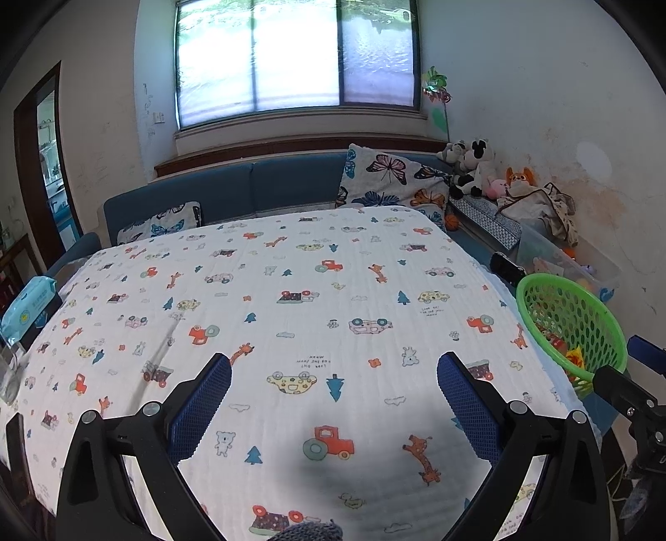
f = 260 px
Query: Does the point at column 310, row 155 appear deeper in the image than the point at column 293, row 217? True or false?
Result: true
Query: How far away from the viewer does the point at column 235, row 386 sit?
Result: approx. 24.4 centimetres
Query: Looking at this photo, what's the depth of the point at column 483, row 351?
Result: approx. 26.7 centimetres
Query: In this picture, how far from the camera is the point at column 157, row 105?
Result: approx. 116.3 centimetres
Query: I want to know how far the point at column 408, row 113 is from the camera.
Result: approx. 171.9 centimetres
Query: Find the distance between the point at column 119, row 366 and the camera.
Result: approx. 24.8 centimetres
